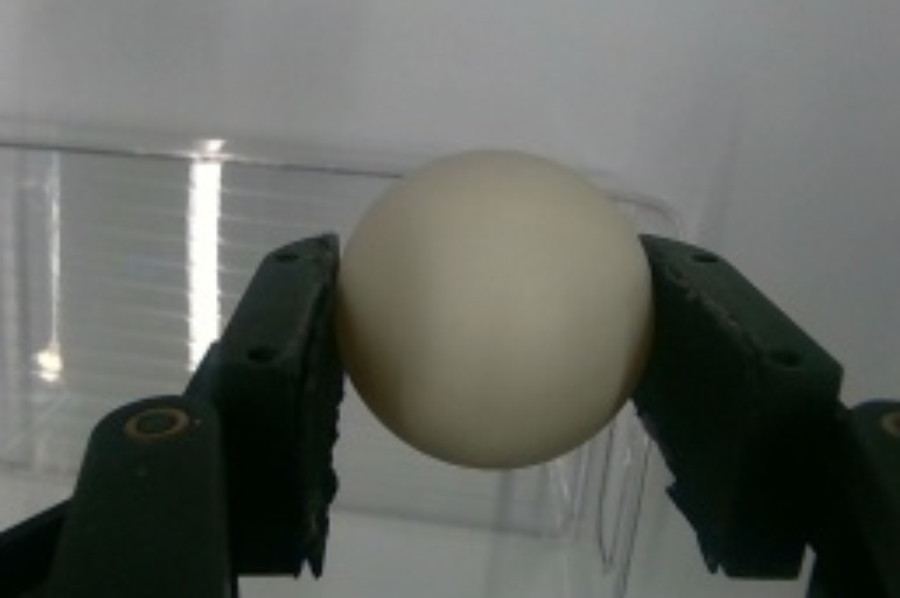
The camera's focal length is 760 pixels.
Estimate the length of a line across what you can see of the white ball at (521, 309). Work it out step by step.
Actual span ≈ 3.3 cm
Edges: (344, 309), (649, 309)
Span in pixels = 649 - 344 = 305 px
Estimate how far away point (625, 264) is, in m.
0.081
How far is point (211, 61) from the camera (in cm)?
27.9
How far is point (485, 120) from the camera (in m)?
0.276
